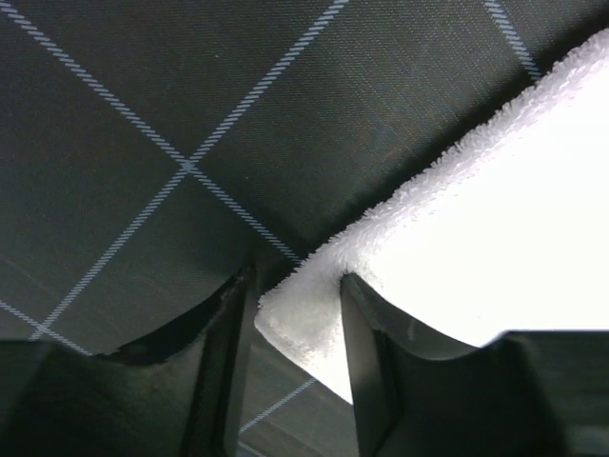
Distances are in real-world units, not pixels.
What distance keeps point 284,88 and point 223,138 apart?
0.088ft

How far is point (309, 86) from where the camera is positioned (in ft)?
0.39

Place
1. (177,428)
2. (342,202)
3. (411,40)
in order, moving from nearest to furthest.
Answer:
1. (177,428)
2. (411,40)
3. (342,202)

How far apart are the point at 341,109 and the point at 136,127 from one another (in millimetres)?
69

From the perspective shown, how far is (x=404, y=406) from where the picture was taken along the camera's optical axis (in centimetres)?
6.2

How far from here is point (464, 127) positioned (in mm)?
127

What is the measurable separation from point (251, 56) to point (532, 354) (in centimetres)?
11.2

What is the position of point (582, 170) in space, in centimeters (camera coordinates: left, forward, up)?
(-9.4, 12.5, 2.0)

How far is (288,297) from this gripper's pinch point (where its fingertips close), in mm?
10

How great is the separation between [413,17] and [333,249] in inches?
3.23

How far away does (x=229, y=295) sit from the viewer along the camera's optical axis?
111mm

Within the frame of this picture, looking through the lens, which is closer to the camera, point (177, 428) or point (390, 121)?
point (177, 428)

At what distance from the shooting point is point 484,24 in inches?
4.45

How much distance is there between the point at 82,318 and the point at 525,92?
0.632 ft

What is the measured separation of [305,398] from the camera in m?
0.19

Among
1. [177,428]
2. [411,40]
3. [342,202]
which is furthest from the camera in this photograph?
[342,202]

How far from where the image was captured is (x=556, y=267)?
142mm

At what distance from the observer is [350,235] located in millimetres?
143

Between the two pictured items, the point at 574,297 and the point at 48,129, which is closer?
the point at 48,129

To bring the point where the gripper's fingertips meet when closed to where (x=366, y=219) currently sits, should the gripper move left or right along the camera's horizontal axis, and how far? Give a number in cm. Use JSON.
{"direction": "right", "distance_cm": 2.6}

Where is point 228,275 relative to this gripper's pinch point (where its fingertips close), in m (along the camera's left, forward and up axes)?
(0.028, 0.003, 0.000)

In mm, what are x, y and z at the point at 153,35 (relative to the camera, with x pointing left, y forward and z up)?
(46, 112, 59)

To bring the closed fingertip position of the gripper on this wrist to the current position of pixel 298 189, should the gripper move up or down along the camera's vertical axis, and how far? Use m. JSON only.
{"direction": "up", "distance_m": 0.033}

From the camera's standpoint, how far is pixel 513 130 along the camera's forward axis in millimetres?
121

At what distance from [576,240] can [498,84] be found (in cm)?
6.5

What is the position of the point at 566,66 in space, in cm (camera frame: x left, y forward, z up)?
(-8.2, 11.6, 5.2)

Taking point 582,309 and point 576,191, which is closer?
point 576,191
